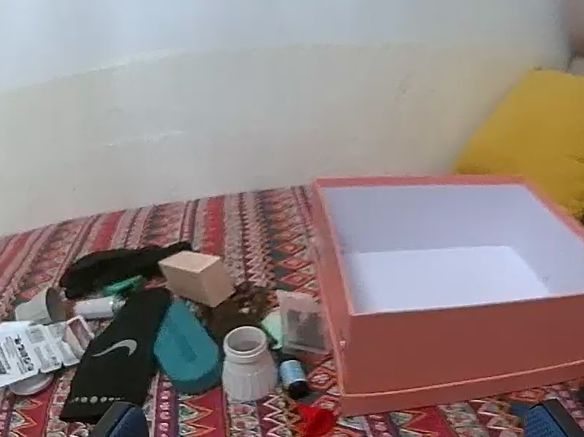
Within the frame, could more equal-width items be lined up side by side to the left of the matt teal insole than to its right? No
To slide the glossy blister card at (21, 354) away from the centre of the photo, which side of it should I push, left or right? Right
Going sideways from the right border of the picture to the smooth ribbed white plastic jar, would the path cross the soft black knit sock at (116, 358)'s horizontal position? No
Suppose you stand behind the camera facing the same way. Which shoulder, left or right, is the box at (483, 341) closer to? Right
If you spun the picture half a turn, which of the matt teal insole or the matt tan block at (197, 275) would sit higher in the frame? The matt teal insole
